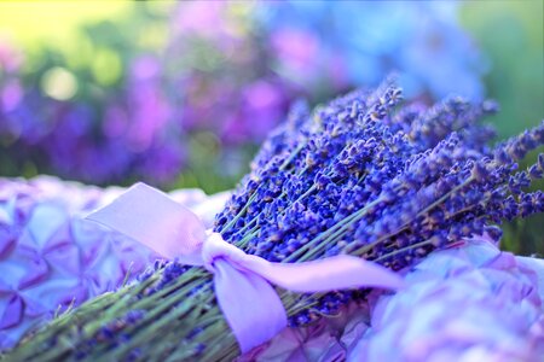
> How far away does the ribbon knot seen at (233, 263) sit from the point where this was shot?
Estimated at 557 millimetres.
